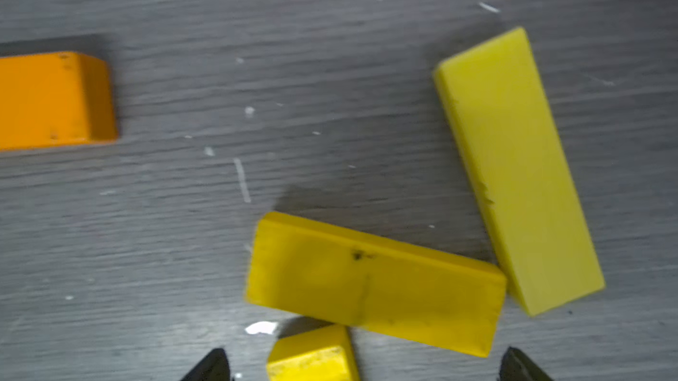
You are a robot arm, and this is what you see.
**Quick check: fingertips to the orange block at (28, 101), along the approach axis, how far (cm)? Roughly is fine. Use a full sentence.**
Moving straight along its axis, the tool tip reaches the level of the orange block at (28, 101) after 5 cm.

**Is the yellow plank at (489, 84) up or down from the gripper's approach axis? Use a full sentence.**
In the tool frame, pointing straight at the yellow plank at (489, 84) requires the gripper to move up.

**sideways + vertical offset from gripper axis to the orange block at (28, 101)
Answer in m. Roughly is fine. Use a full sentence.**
The sideways and vertical offset from the gripper's axis to the orange block at (28, 101) is 0.12 m left and 0.06 m up.

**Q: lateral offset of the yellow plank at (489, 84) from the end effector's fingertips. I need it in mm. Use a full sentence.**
Taken left-right from the claw, the yellow plank at (489, 84) is located 37 mm right.

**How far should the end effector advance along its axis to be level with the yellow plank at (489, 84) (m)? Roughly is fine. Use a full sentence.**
Depth-wise, along the approach, the yellow plank at (489, 84) lies in front of the fingers by 0.05 m.

